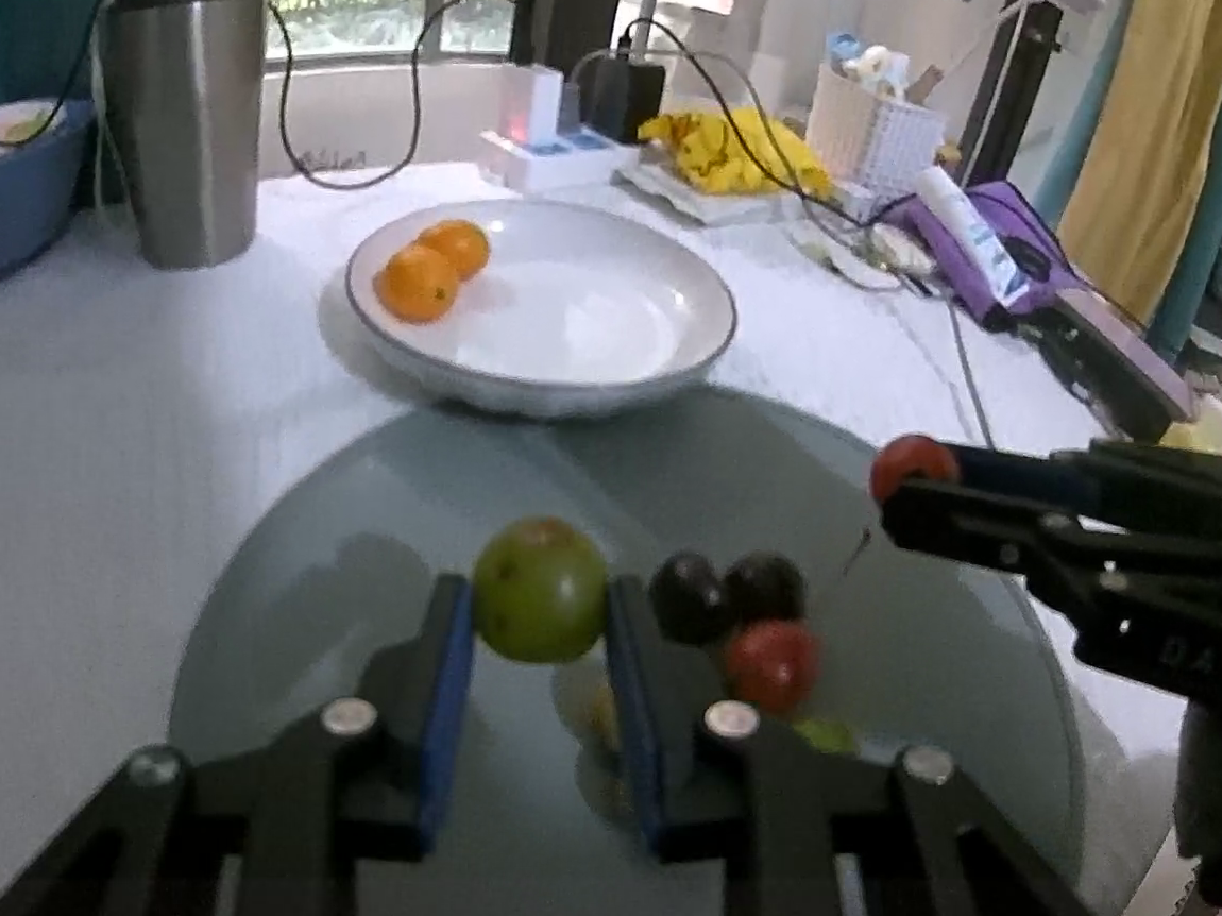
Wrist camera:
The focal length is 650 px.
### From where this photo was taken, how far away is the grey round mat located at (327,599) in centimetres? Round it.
approximately 19 cm

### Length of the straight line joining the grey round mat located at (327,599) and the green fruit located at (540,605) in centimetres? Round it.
approximately 10 cm

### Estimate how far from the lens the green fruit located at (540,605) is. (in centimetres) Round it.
approximately 11 cm

